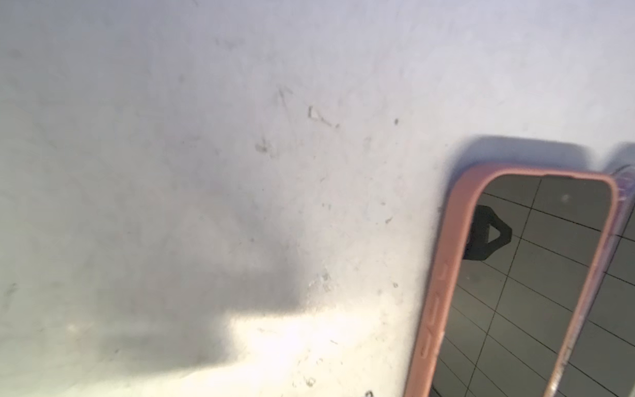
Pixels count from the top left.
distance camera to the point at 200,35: 7.8 cm
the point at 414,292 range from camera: 12.6 cm
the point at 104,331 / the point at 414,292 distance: 9.9 cm
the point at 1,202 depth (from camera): 7.0 cm
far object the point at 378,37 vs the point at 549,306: The point at 549,306
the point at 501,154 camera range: 12.2 cm
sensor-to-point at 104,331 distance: 8.7 cm
